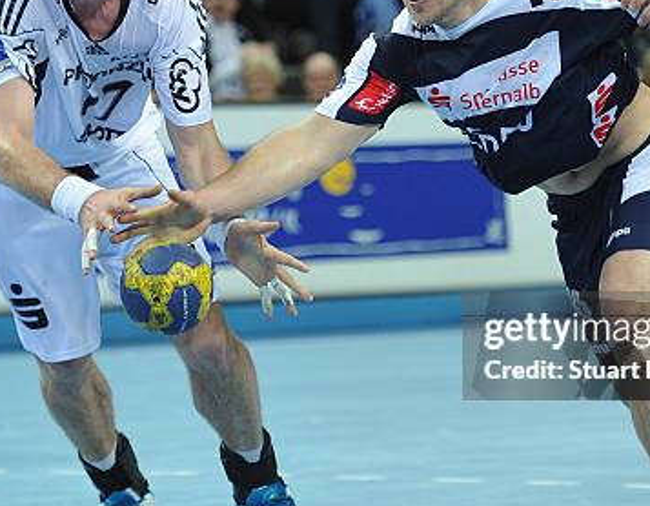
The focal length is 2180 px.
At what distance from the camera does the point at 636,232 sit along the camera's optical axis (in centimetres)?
709

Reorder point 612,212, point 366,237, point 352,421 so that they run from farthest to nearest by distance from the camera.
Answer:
point 366,237 → point 352,421 → point 612,212

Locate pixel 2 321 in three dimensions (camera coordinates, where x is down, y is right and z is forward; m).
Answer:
(0.49, -2.32, 15.78)

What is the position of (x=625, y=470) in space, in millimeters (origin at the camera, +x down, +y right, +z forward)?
(974, 1346, 9785)

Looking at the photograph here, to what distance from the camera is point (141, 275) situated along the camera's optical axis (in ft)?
22.9

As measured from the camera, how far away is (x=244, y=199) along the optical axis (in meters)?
7.29

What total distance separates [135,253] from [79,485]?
9.60 ft

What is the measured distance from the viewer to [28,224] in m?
7.92

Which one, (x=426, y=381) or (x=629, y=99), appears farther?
(x=426, y=381)

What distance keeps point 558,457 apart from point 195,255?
11.9ft

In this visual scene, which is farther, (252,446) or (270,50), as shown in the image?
(270,50)

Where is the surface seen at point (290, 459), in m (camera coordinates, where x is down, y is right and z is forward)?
(0.98, -0.16, 10.43)

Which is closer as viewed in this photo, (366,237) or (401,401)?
(401,401)

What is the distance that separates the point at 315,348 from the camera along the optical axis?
1584 cm

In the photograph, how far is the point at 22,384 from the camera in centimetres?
1380

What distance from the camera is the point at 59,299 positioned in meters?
7.91

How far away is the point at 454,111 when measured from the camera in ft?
24.0

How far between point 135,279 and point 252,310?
31.6ft

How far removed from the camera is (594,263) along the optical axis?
7395 millimetres

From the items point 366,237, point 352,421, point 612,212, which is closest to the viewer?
point 612,212

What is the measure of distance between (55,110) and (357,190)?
29.1 feet

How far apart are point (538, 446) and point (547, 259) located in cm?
687

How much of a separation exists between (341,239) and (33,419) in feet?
15.9
